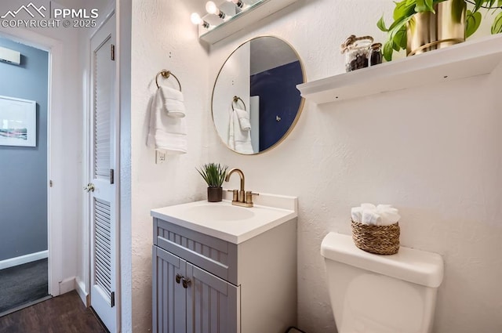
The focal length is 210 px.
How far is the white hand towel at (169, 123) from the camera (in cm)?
121.6
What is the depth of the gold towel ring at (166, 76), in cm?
128.5
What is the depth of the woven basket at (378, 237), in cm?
75.5
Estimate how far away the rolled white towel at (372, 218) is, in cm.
76.0
